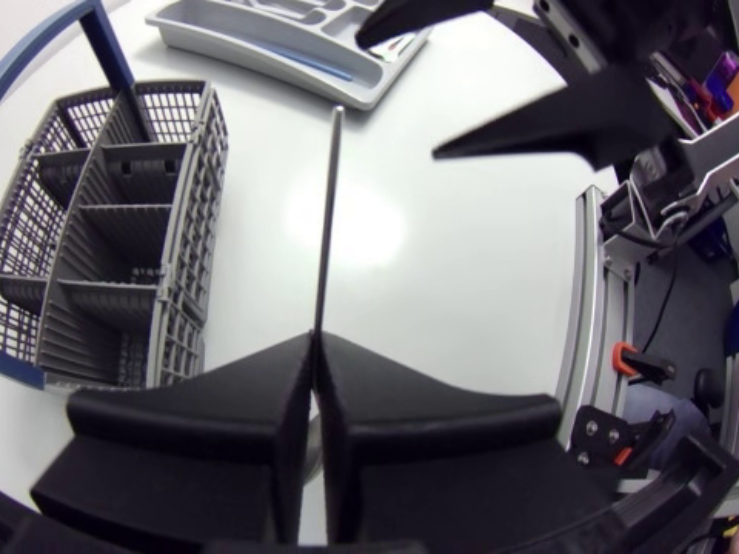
how far away is the point at x=408, y=282 from the camera in this shot
Give it in cm.
Answer: 31.1 centimetres
Relative to the camera, is the point at x=140, y=233 nearer than the point at x=260, y=202?
Answer: yes
What's the difference between how far the point at x=405, y=270 is and how far the point at x=113, y=257 is from the camera? Give it in cm.
Answer: 10.9 centimetres
What's the range from the camera to the point at x=401, y=99? Give it in cm.
Answer: 40.2 centimetres
Could you tell me how far apart the point at x=140, y=233 and the point at x=113, y=268 really are? Give it in cm.
Answer: 4.9 centimetres
In this picture, how far from the camera is the point at x=113, y=268? Give it in cm.
Answer: 20.7 centimetres
Checking: how far is the point at x=260, y=202 from the point at x=405, y=270? Give it in cm.
Answer: 14.7 centimetres
What distance is there between the point at x=113, y=257 and the point at x=401, y=99? Give it in cm.
Answer: 37.1 centimetres
